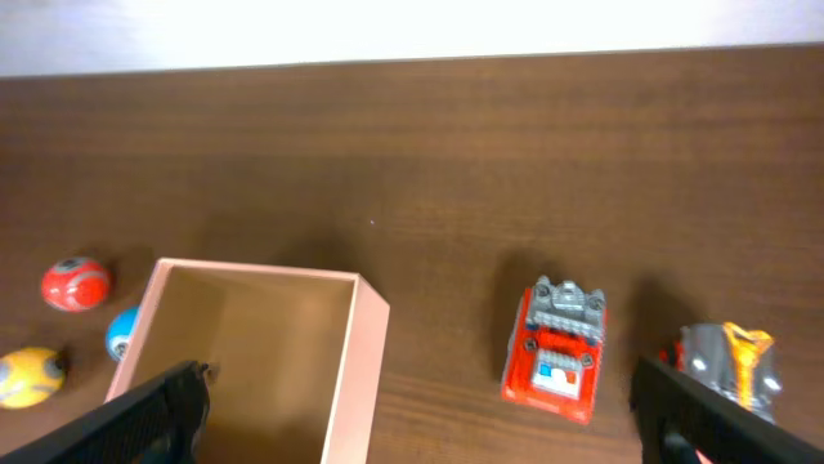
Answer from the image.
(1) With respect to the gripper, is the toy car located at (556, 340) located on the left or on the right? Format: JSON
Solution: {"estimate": "right"}
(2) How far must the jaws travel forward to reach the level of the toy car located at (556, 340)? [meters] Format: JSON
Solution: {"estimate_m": 0.172}
